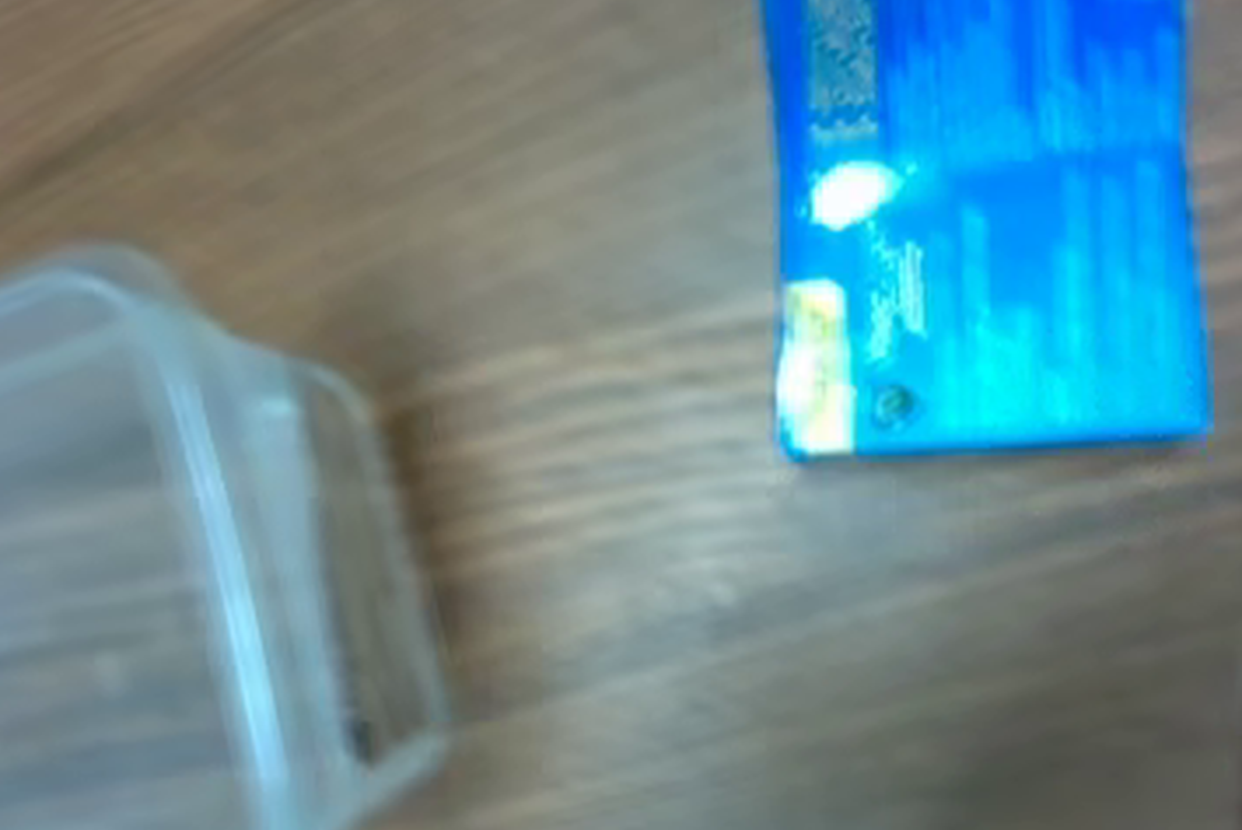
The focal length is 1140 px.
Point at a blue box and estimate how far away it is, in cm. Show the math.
Position in the image: (974, 22)
Opposite edges: (785, 180), (1184, 158)
Size in pixels = √((1184 - 785)² + (180 - 158)²) = 400 px
Actual size ≈ 7.5 cm
Distance from the camera = focal length · actual size / size in pixels = 1140 · 7.5 / 400 = 21.4 cm
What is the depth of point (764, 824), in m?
0.271
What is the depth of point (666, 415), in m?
0.278
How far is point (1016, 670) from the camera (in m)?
0.254
